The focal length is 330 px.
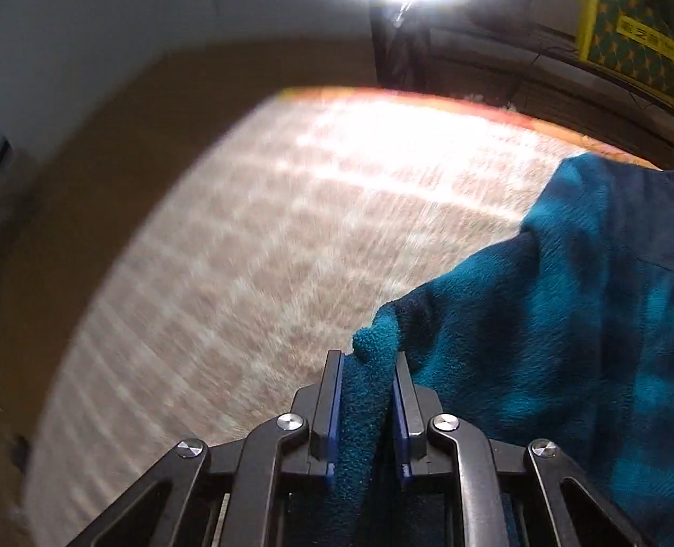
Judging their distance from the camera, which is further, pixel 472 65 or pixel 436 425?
pixel 472 65

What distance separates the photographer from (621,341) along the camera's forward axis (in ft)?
0.41

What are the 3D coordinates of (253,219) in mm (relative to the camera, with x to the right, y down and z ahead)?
(-69, -44, 260)

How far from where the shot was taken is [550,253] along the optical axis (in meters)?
0.16

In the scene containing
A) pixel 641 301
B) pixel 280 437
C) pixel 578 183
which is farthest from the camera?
pixel 578 183

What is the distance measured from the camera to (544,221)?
0.17 m

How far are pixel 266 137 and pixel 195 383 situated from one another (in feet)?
0.80

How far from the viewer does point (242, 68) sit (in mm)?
1275

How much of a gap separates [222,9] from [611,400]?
7.290 ft

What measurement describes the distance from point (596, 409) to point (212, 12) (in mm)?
2307

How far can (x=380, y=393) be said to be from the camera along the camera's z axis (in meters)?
0.11

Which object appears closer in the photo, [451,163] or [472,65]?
[451,163]

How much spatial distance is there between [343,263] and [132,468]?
8.78 inches

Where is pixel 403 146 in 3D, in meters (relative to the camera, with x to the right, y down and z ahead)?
(0.054, -0.106, 0.255)

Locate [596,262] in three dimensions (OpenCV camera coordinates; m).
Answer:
(0.153, -0.007, 0.149)

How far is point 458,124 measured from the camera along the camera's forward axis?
0.25m

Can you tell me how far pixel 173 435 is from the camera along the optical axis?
0.18 m

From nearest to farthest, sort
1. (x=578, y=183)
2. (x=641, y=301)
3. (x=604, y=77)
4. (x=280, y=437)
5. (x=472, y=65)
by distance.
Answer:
(x=280, y=437)
(x=641, y=301)
(x=578, y=183)
(x=604, y=77)
(x=472, y=65)

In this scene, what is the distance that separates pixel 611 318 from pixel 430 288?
0.11 m

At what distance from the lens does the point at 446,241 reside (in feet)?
0.67

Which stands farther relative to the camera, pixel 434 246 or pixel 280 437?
pixel 434 246

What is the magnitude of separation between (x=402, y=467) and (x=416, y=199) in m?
0.19

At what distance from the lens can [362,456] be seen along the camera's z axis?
0.312 feet
